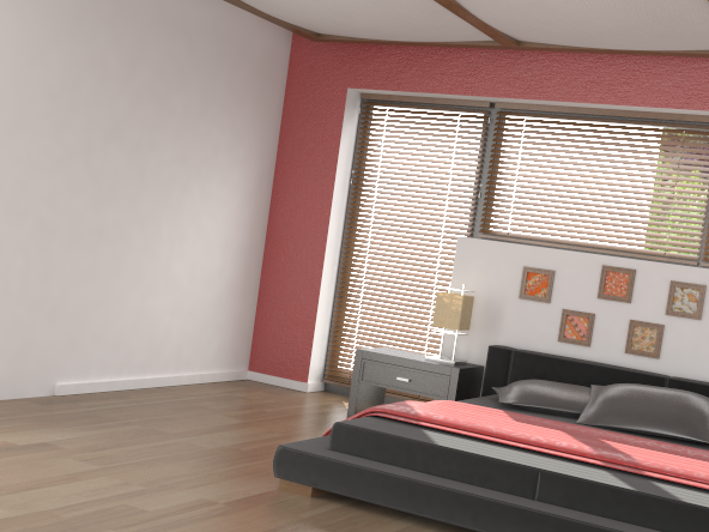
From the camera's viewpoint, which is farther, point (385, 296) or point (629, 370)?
point (385, 296)

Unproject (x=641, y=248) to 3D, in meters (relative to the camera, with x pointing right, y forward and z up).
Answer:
(1.76, 6.53, 0.11)

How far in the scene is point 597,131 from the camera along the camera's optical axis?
663 centimetres

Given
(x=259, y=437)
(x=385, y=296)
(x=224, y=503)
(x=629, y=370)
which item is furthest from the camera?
(x=385, y=296)

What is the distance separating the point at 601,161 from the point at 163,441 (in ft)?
10.7

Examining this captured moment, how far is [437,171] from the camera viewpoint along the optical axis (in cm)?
714

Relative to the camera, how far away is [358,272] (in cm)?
737

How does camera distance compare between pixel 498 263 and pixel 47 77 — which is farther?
pixel 498 263

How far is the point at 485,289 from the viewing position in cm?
664

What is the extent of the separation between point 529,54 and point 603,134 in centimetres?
68

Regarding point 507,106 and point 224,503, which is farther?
point 507,106

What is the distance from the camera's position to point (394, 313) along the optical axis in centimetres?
724

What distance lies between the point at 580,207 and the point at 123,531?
4.01 metres

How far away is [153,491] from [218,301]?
10.1 ft

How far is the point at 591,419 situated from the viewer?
5.41m

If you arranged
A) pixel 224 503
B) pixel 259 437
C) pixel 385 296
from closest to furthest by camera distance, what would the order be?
1. pixel 224 503
2. pixel 259 437
3. pixel 385 296

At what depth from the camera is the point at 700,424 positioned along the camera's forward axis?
206 inches

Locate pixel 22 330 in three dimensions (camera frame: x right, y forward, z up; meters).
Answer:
(-1.76, 5.63, -0.34)

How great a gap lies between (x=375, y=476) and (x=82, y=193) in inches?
103

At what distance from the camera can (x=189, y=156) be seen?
668 centimetres

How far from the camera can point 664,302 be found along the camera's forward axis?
6.11 m

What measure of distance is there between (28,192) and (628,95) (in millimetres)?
3483

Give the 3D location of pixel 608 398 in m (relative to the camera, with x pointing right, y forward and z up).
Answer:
(1.32, 5.47, -0.69)
